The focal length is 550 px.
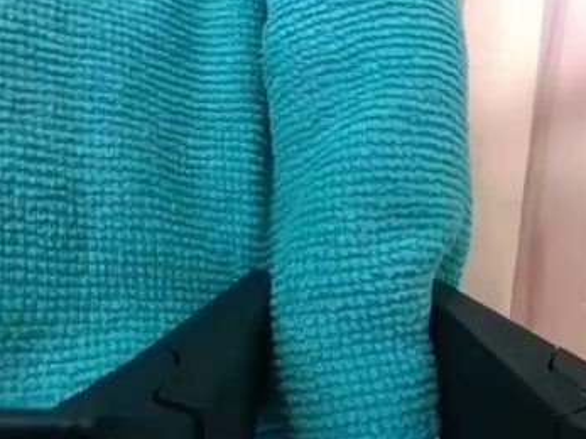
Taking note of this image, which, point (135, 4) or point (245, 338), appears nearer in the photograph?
point (245, 338)

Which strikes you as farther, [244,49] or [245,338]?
[244,49]

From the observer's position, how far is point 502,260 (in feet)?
0.462

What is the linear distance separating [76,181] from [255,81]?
0.137ft

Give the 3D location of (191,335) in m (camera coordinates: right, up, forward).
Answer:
(-0.014, -0.016, 0.078)

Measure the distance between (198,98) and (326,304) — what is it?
0.050 m

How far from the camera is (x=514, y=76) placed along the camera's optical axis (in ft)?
0.513

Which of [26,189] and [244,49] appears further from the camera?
[244,49]

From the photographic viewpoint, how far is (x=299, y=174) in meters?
0.099

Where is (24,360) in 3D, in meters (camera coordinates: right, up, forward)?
(-0.042, -0.022, 0.086)

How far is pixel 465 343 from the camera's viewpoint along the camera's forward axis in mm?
80

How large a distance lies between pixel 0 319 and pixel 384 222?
2.43 inches

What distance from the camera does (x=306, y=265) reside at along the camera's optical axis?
91mm

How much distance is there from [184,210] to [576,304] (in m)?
0.116

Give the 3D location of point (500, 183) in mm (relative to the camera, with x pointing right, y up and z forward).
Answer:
(56, 10, 146)

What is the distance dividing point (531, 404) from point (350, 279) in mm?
32

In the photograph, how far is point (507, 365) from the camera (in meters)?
0.070

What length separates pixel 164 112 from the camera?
104 mm

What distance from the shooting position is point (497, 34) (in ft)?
0.511

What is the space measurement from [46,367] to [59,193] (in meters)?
0.028

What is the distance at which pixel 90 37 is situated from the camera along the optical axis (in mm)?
98
